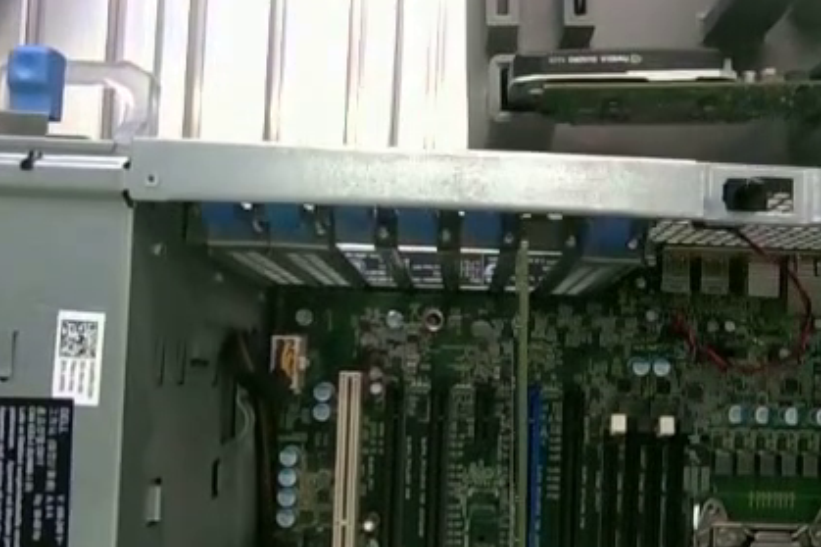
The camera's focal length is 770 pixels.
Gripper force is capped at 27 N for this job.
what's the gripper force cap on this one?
The gripper force is capped at 27 N.

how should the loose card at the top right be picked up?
By its edges, avoiding the contacts and components.

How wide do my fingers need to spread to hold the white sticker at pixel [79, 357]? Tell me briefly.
Around 1.3 centimeters, I'd say.

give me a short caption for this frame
An open desktop computer case seen from above, with a graphics card lying outside it.

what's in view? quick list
A green motherboard, expansion slots, a metal case, a white QR code sticker, a red wire, a blue latch and an NVIDIA card.

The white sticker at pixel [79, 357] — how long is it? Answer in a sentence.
I make the white sticker at pixel [79, 357] about 2.5 centimeters.

